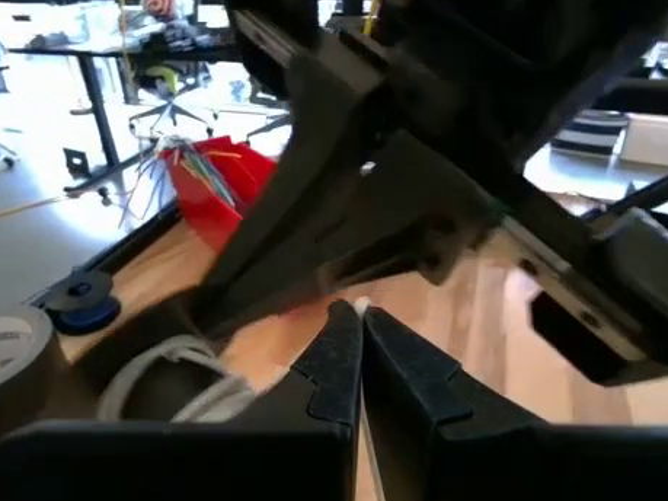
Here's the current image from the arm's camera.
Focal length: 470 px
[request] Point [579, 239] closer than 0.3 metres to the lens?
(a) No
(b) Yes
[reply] b
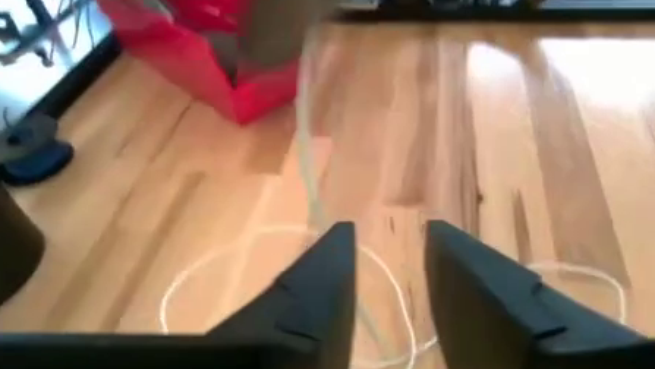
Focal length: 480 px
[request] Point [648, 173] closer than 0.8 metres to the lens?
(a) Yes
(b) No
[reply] a
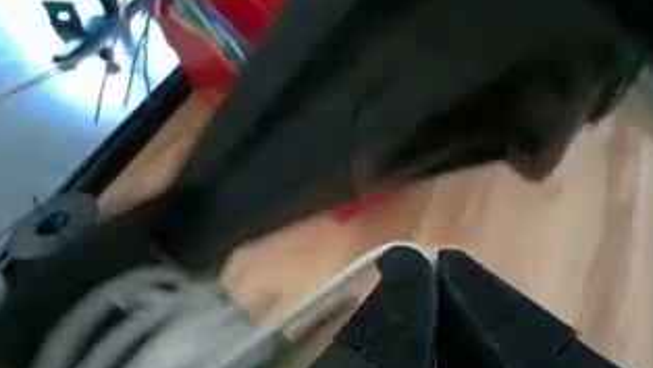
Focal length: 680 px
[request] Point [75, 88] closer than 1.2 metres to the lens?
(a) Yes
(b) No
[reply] b
